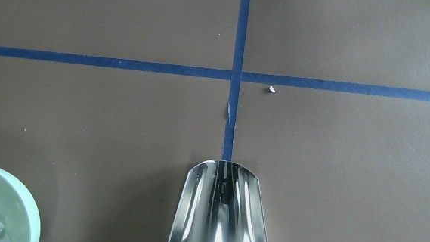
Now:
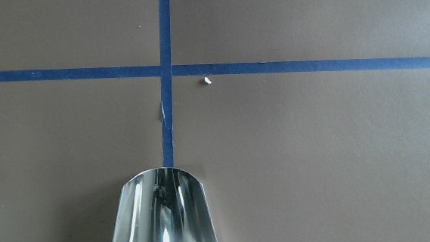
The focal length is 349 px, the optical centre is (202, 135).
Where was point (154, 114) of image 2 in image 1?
[220, 112]
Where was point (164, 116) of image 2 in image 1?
[229, 115]
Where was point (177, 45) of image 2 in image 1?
[249, 55]
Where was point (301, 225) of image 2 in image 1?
[338, 229]
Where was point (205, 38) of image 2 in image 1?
[274, 52]
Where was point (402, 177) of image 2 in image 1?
out of view
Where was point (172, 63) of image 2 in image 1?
[243, 70]
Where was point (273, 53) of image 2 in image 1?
[334, 73]
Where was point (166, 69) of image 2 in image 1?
[237, 75]
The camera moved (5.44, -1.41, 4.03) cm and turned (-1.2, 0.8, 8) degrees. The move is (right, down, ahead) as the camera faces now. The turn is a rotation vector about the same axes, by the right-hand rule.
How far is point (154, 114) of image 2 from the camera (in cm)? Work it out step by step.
Same point in image 1: (220, 112)
Lens distortion: small
Without the rotation = (220, 112) rotated by (1.2, -0.8, -8) degrees = (211, 103)
Parallax in x = 211 - 154 = 57 px
Pixels from centre = 211 - 202 = 9 px
Depth = (focal length * move right - pixels from centre * move ahead) / parallax = (349 * 5.44 - 9 * 4.03) / 57 = (1898.56 - 36.27) / 57 = 1862.29 / 57 = 32.7 cm
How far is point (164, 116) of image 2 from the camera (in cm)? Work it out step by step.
Same point in image 1: (229, 115)
Lens distortion: small
Without the rotation = (229, 115) rotated by (1.2, -0.8, -8) degrees = (221, 104)
Parallax in x = 221 - 164 = 57 px
Pixels from centre = 221 - 202 = 19 px
Depth = (focal length * move right - pixels from centre * move ahead) / parallax = (349 * 5.44 - 19 * 4.03) / 57 = (1898.56 - 76.57) / 57 = 1821.99 / 57 = 32.0 cm
